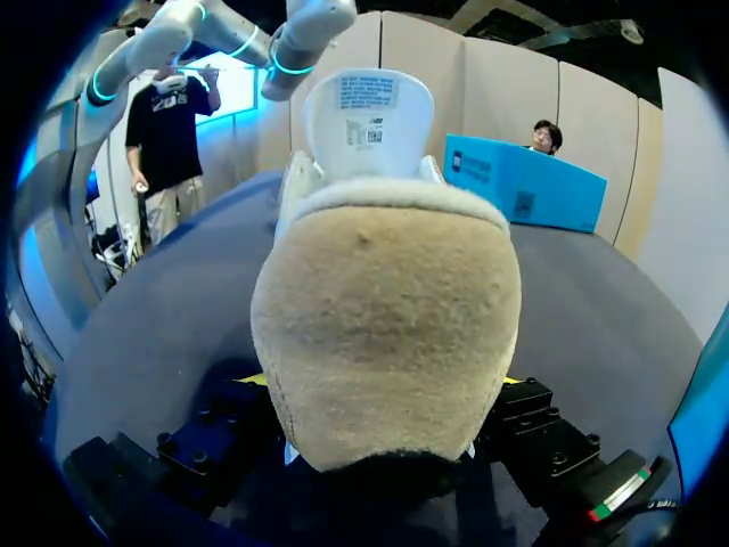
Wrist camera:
<question>For the point at (538,162) and the point at (193,407), whose distance to the camera is larger?</question>
<answer>The point at (538,162).</answer>
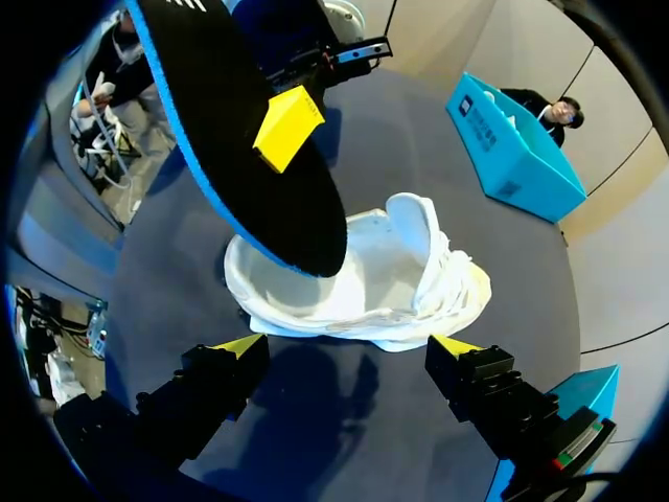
<question>For the point at (349,433) and the point at (480,214), whose distance to the camera is larger?</question>
<answer>The point at (480,214).</answer>
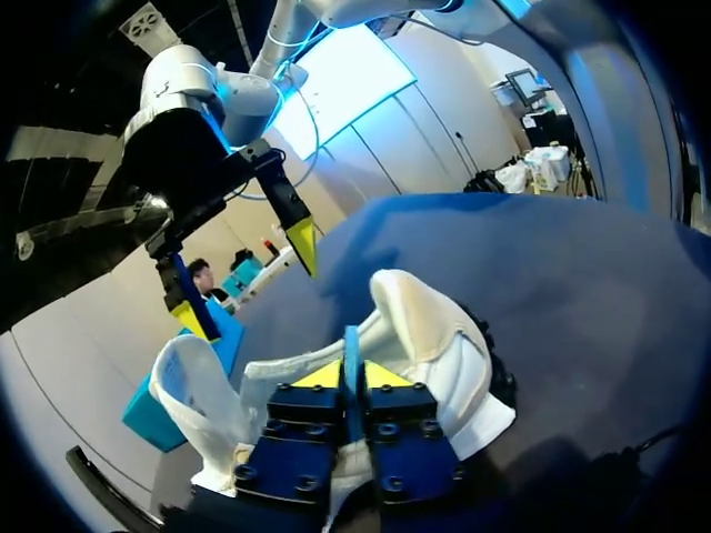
<question>For the point at (267,228) and the point at (393,451), whose distance to the camera is larger?</question>
<answer>The point at (267,228).</answer>
